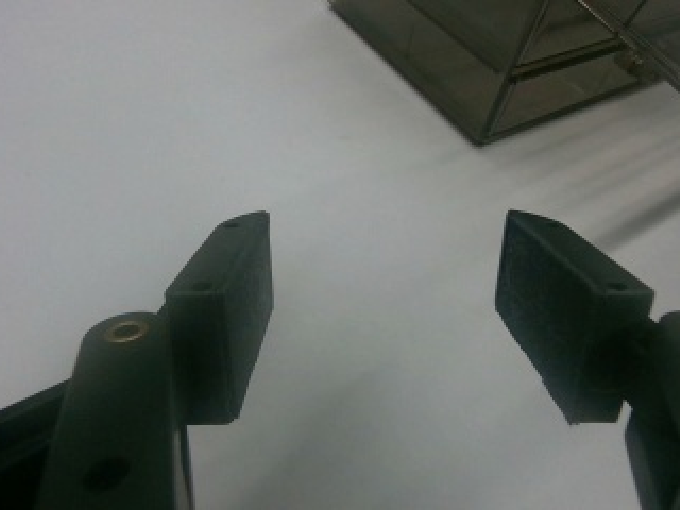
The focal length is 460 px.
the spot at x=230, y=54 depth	0.233 meters
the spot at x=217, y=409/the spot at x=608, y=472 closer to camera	the spot at x=217, y=409
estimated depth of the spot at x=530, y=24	0.165 meters
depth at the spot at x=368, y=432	0.130 meters
